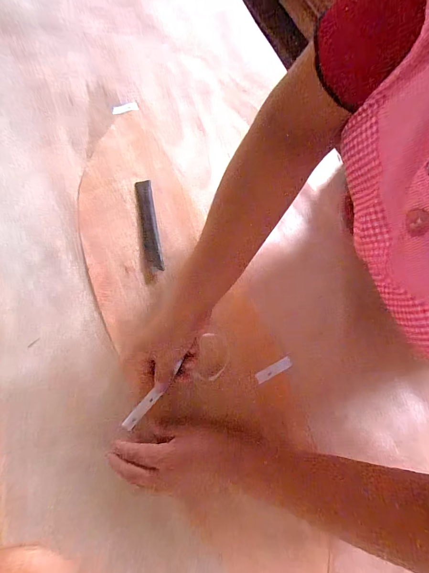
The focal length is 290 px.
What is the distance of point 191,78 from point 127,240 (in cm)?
31.7

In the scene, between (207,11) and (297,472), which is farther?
(207,11)

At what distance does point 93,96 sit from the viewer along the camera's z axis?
490 mm

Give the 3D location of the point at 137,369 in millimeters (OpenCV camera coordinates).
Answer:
(-98, 106, 374)

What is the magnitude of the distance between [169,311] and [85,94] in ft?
1.314

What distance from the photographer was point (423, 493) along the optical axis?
0.261 metres

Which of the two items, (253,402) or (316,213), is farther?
(316,213)

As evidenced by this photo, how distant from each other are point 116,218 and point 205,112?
240 millimetres

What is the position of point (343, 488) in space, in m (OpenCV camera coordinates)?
(0.125, 0.196, 0.286)

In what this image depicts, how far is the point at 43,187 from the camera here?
1.498 feet

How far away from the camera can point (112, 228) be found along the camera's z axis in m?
0.425

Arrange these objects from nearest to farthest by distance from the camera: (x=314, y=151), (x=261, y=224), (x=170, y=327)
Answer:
1. (x=314, y=151)
2. (x=261, y=224)
3. (x=170, y=327)

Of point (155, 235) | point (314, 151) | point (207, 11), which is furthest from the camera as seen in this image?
point (207, 11)

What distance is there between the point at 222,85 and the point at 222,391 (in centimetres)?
50.6

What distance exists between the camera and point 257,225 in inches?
12.86

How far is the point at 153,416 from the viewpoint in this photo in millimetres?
346

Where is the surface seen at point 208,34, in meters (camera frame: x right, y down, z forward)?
(-0.011, -0.485, 0.565)

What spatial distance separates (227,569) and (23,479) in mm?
251

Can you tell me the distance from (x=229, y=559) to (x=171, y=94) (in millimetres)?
655

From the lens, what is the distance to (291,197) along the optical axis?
12.26 inches

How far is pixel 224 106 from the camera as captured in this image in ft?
1.654

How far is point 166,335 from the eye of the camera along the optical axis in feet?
1.243

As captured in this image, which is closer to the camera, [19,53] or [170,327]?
[170,327]
